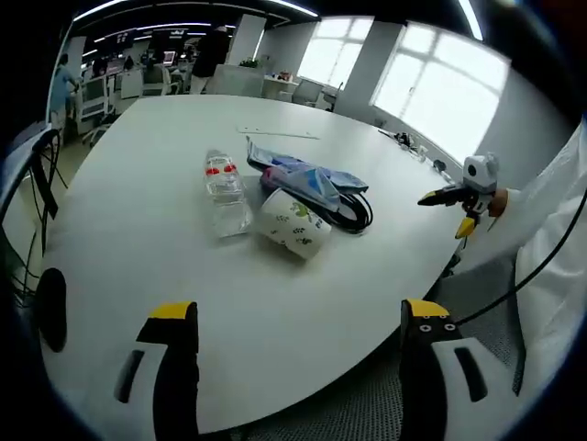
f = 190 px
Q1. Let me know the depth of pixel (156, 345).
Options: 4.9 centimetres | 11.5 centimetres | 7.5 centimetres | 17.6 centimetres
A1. 11.5 centimetres

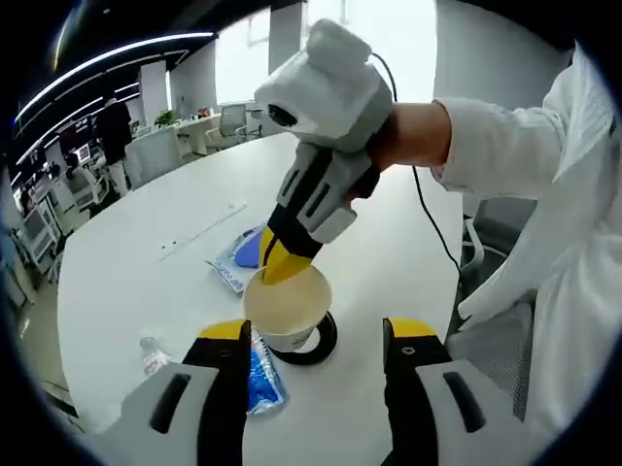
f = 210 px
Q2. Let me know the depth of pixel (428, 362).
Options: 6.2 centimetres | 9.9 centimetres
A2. 6.2 centimetres

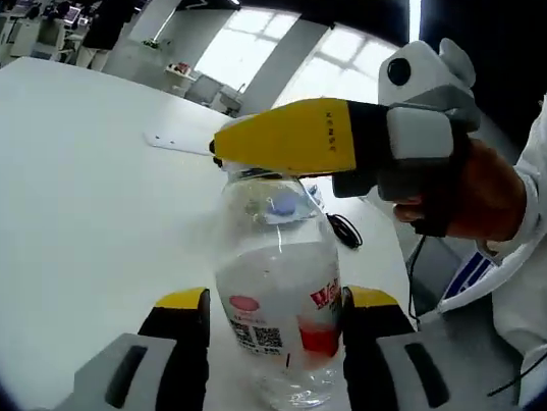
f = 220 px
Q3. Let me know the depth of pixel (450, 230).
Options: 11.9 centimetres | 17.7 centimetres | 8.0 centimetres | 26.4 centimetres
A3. 11.9 centimetres

